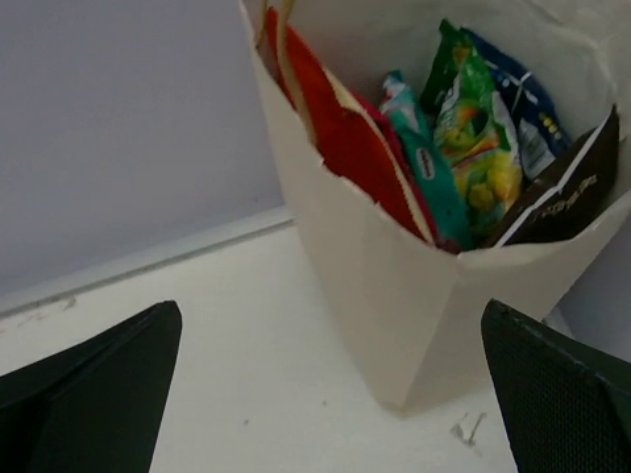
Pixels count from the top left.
which is nearer, point x=560, y=36 or point x=518, y=459

Point x=518, y=459.

dist point x=560, y=36 to point x=357, y=41?

0.150 m.

How far does point x=128, y=32 lie from the point of view of this shot?

0.369 m.

Between point x=577, y=211 and point x=518, y=459, how far is it?

0.224 m.

Looking at this photo, what's the depth of point x=66, y=357?

0.102 m.

Tell me how far into the scene point x=357, y=41 sits, measured from the camera.

0.411 m.

Determine whether point x=452, y=19 is located at a distance greater than 0.32 m from the camera.

Yes.

